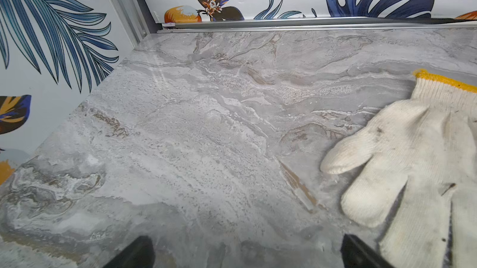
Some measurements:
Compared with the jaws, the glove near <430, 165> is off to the right.
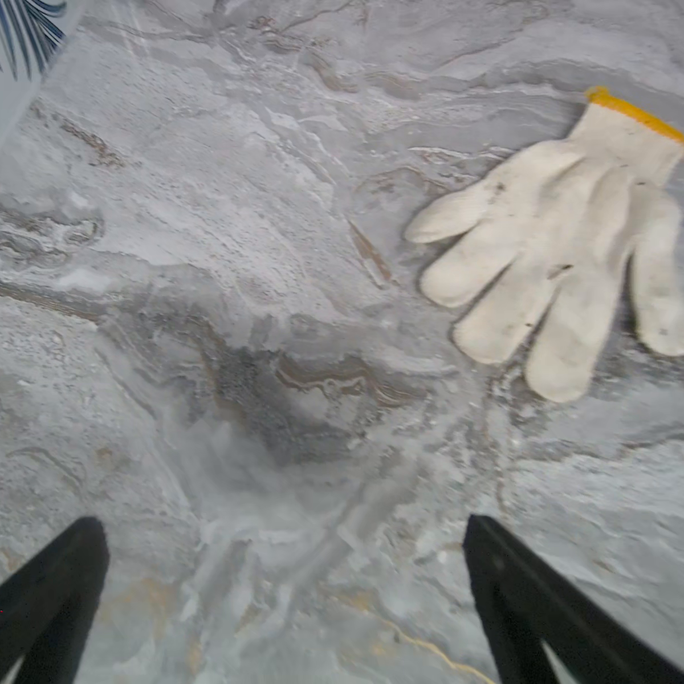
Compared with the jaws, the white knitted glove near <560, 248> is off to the right.
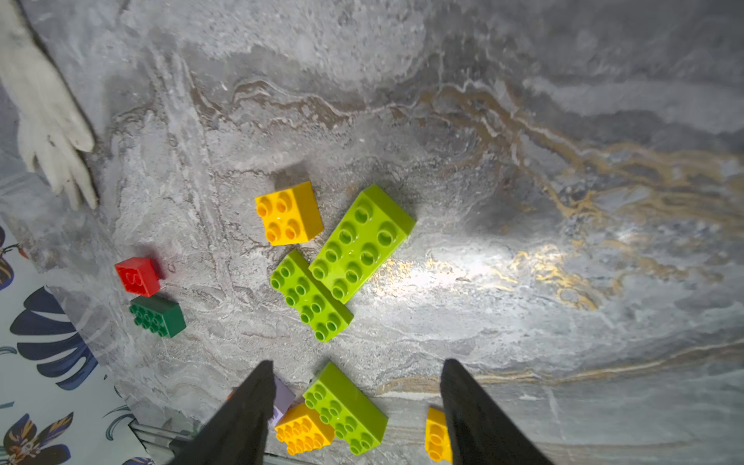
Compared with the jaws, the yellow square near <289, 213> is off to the left.
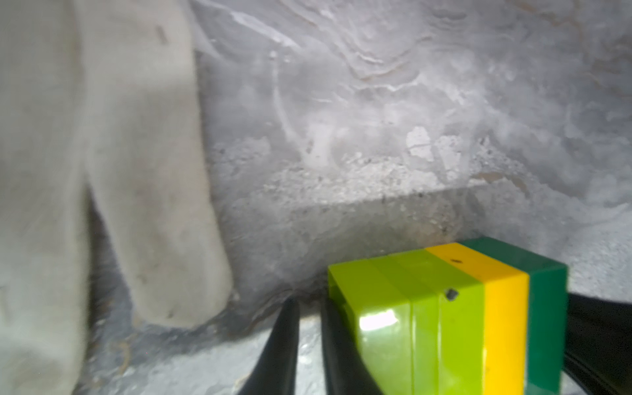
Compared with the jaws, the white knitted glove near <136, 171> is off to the left.
